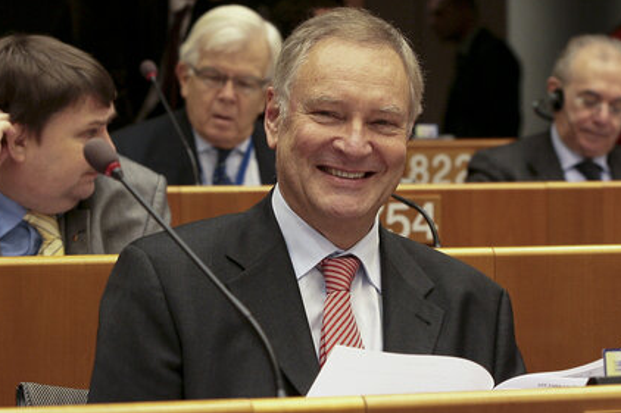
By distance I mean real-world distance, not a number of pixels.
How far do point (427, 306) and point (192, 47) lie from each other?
4.66 m

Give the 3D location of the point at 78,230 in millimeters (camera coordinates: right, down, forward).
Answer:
(-478, 49, 6127)

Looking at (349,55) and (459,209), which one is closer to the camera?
(349,55)

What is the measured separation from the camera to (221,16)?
8962 mm

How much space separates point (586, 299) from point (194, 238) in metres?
1.52

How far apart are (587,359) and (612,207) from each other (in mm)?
2054

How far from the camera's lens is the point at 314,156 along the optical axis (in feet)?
14.3

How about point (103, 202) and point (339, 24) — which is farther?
point (103, 202)

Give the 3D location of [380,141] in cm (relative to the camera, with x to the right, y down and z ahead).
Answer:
(10, -10, 441)

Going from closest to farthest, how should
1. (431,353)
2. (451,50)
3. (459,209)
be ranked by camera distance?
(431,353), (459,209), (451,50)

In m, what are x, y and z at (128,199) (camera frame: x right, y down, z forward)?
(-0.38, -0.02, 6.17)

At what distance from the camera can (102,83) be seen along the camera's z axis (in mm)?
5999

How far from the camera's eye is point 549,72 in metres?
17.5

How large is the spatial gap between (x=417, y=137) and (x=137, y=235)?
19.9 feet

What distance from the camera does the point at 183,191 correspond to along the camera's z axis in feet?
23.4

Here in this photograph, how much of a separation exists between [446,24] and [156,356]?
39.6 ft

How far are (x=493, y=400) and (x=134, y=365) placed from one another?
1158 millimetres

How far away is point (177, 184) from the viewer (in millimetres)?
8694

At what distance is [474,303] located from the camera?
4462 millimetres

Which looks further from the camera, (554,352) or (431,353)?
(554,352)

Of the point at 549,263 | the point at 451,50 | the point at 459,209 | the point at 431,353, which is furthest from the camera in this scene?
the point at 451,50

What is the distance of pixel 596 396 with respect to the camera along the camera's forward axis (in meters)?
3.01

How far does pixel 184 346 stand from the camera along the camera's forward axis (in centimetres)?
403
